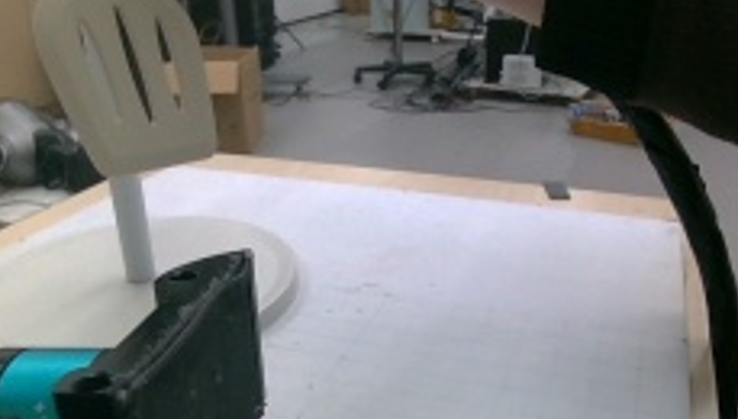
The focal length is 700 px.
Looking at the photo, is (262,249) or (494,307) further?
(262,249)

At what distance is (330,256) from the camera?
534 mm

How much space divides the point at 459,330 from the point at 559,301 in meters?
0.077

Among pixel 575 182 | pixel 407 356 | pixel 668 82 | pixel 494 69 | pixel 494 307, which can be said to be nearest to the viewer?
pixel 668 82

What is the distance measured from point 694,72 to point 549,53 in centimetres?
6.7

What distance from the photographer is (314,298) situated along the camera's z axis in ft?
1.549

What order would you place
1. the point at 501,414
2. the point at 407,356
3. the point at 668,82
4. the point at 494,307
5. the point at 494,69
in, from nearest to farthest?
1. the point at 668,82
2. the point at 501,414
3. the point at 407,356
4. the point at 494,307
5. the point at 494,69

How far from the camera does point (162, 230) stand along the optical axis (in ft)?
1.767

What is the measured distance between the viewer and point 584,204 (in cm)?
62.8

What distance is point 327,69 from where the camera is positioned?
410.5cm

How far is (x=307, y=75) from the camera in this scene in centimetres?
382.1

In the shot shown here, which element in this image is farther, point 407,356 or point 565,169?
point 565,169

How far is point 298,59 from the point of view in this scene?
4.298 meters

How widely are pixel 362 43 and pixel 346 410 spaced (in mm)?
4476

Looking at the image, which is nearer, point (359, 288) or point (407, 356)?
point (407, 356)

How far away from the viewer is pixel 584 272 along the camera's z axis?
492 millimetres

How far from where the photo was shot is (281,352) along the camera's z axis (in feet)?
1.343

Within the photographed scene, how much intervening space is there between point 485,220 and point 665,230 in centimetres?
15.0

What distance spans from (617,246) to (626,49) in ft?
0.843

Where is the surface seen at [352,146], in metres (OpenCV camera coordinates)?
(-0.057, -0.246, 2.830)

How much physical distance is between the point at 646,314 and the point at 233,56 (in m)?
2.469

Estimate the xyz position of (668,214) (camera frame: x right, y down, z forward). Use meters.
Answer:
(0.265, 0.004, 0.595)

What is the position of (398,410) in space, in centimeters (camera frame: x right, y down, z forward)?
(1.5, 10.4, 35.4)
